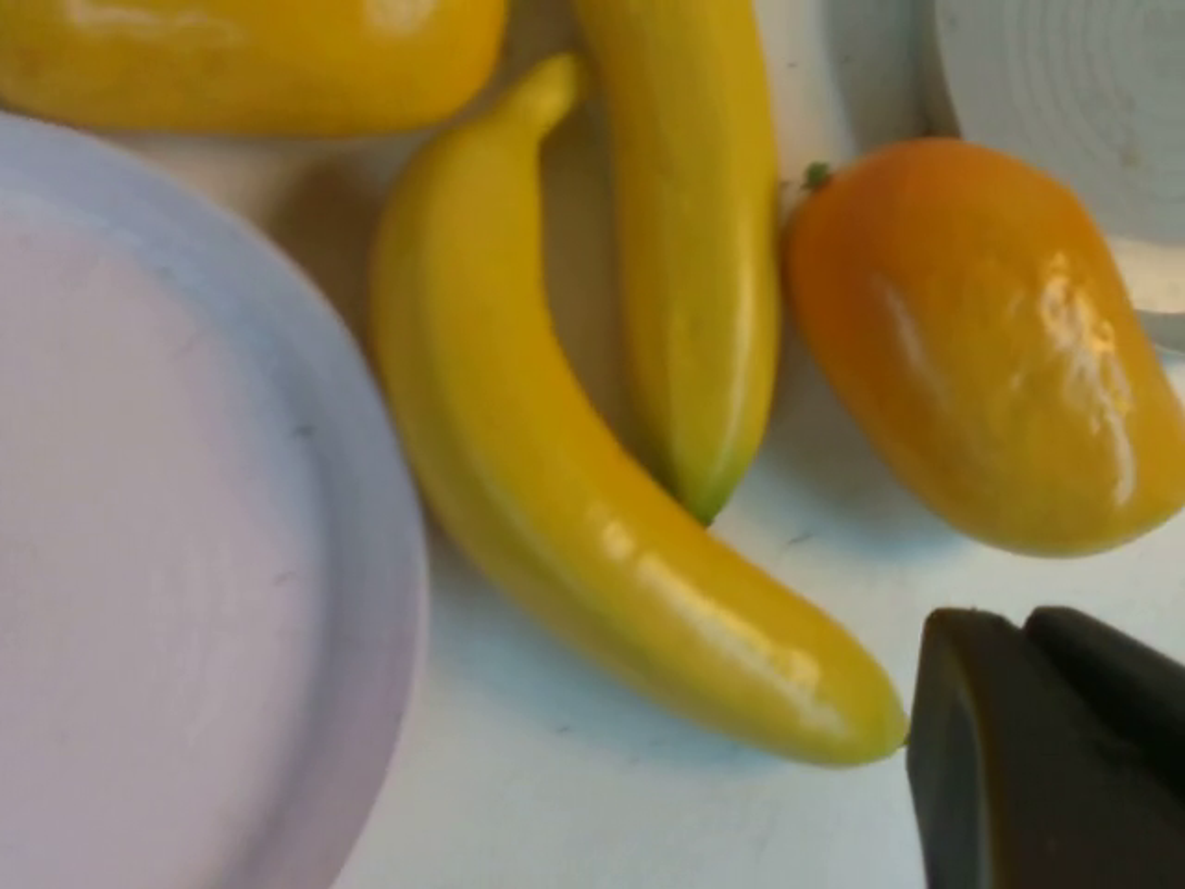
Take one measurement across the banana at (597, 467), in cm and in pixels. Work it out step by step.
Actual size: about 13.9 cm
Edge pixels: (435, 141), (728, 731)
Apparent size = sqrt((728 - 435)^2 + (731 - 141)^2) = 659 px
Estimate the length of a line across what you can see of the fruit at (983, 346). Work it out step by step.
Actual size: about 9.9 cm
Edge pixels: (885, 149), (1085, 550)
Apparent size = sqrt((1085 - 885)^2 + (550 - 149)^2) = 448 px
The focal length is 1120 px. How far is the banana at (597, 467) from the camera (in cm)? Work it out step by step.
Distance from the camera = focal length * actual size / apparent size = 1120 * 13.9 / 659 = 23.6 cm
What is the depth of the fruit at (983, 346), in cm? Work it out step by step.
Distance from the camera = focal length * actual size / apparent size = 1120 * 9.9 / 448 = 24.8 cm
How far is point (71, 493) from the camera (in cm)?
23.0
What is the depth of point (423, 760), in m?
0.255
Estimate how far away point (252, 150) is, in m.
0.247
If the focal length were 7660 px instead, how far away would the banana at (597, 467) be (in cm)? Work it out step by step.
Distance from the camera = focal length * actual size / apparent size = 7660 * 13.9 / 659 = 161.6 cm
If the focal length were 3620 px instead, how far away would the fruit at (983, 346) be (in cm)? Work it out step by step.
Distance from the camera = focal length * actual size / apparent size = 3620 * 9.9 / 448 = 80.0 cm
